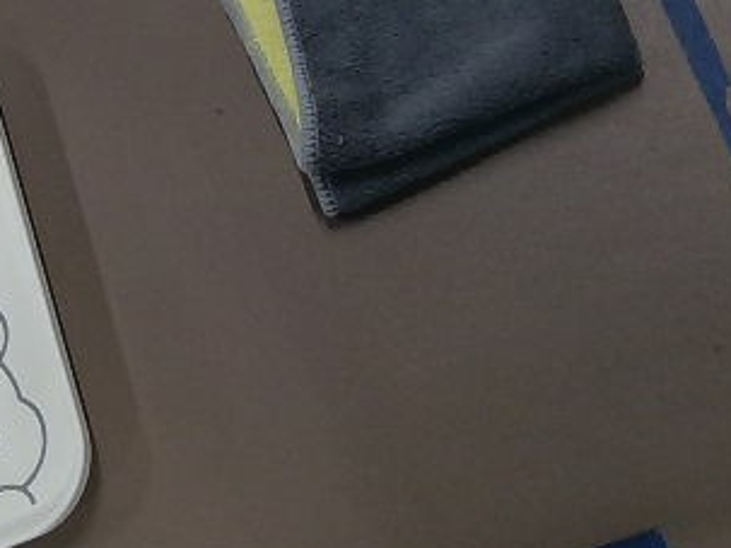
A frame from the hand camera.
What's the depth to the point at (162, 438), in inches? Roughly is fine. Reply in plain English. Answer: Approximately 16 in.
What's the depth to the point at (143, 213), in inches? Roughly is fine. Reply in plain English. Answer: Approximately 17 in.
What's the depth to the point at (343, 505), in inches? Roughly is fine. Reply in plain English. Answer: Approximately 16 in.
